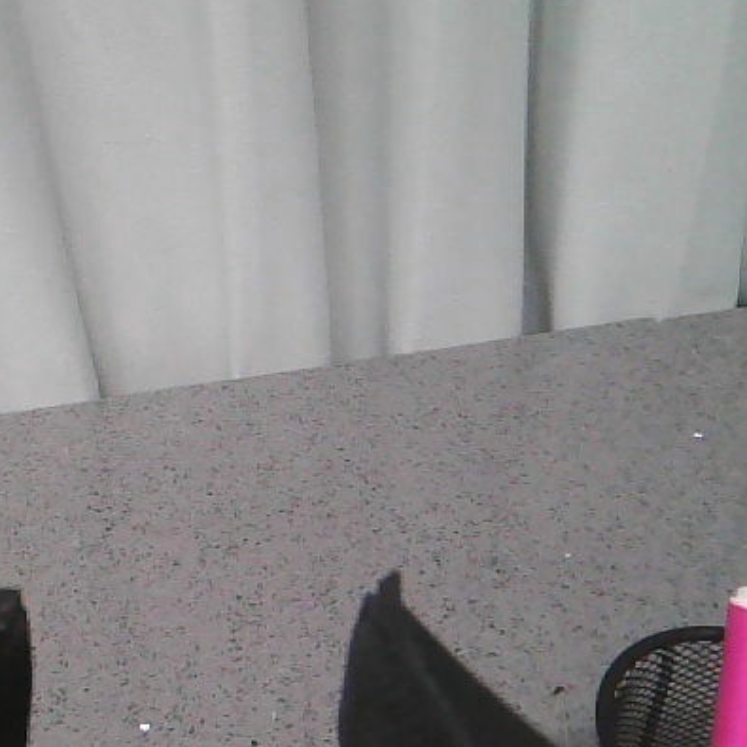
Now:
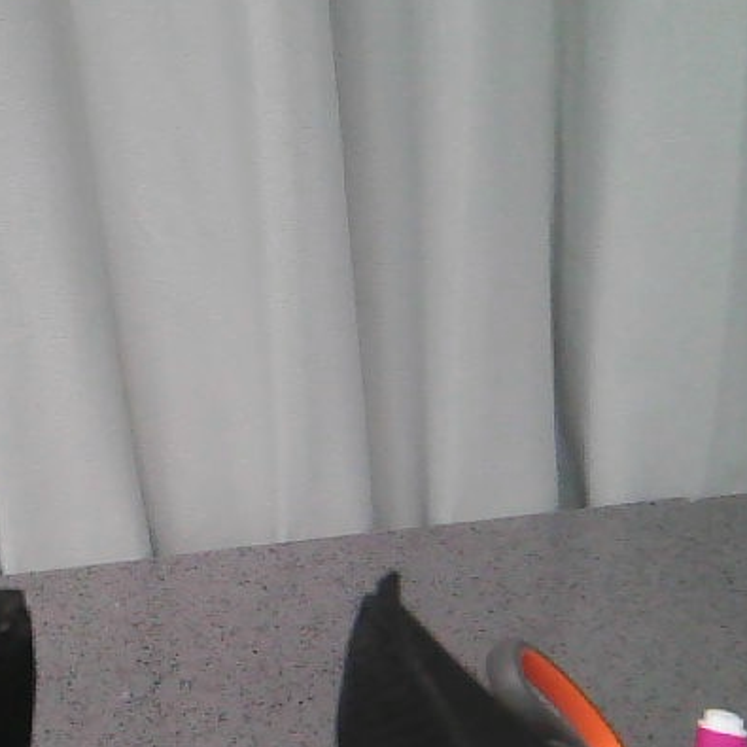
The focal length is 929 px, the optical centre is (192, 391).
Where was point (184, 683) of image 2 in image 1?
[137, 529]
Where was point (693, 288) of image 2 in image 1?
[680, 90]
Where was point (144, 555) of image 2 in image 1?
[91, 396]
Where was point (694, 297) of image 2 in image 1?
[682, 101]
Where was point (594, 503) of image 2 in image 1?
[559, 324]
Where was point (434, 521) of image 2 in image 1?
[394, 350]
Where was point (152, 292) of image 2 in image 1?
[87, 105]
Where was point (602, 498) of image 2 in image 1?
[567, 318]
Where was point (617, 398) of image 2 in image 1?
[591, 214]
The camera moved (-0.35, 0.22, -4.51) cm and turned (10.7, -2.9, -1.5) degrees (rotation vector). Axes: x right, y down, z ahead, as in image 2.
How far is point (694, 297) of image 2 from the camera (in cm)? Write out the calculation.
In image 1: (682, 101)
Lens distortion: small
With the camera's turn undone = (682, 101) rotated by (-10.7, 2.9, 1.5) degrees = (729, 291)
Parallax in x = 729 − 694 = 35 px
Pixels from centre = 729 − 192 = 537 px
Depth = (focal length × move right − pixels from centre × move ahead) / parallax = (929 × (-0.35) − 537 × (-4.51)) / 35 = (-325.15 − (-2421.87)) / 35 = 2096.72 / 35 = 59.9 cm
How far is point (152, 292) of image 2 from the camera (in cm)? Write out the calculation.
In image 1: (87, 105)
Lens distortion: small
With the camera's turn undone = (87, 105) rotated by (-10.7, 2.9, 1.5) degrees = (143, 286)
Parallax in x = 143 − 152 = -9 px, too small to triangulate
Depth ≈ 62.2 cm
